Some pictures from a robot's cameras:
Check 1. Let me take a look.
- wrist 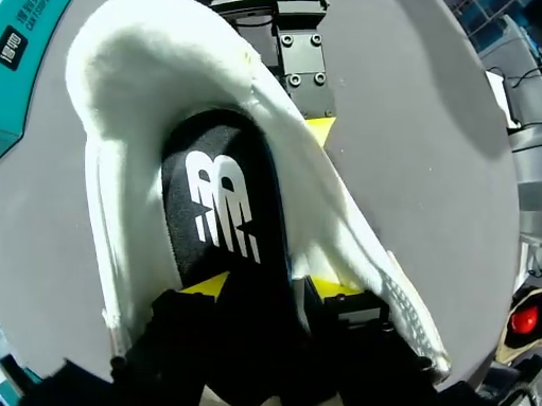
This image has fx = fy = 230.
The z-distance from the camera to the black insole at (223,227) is 11.2cm.
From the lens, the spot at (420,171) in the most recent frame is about 15.1cm away.
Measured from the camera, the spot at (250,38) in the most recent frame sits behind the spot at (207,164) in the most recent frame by 3.8cm.
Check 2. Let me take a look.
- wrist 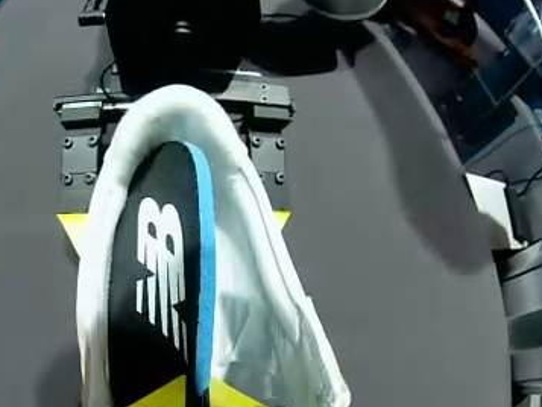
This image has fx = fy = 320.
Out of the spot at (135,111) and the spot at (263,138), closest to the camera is the spot at (135,111).
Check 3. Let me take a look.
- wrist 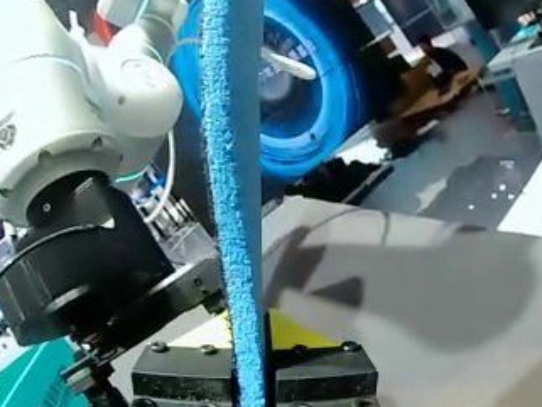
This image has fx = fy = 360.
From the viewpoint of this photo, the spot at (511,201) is 146.5cm away.
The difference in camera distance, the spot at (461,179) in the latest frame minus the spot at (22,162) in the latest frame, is 178.5cm.
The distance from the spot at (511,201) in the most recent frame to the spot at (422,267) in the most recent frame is 149.1cm.
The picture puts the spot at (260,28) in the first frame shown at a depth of 14.6cm.
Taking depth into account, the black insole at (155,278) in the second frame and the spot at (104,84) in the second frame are 12.3cm apart.
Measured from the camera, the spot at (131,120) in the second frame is 10.4cm away.
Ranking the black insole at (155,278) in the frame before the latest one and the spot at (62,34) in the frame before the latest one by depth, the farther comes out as the spot at (62,34) in the frame before the latest one.
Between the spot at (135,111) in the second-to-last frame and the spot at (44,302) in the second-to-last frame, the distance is 13.9cm.
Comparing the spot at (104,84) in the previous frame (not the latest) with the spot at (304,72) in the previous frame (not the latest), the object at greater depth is the spot at (304,72) in the previous frame (not the latest).
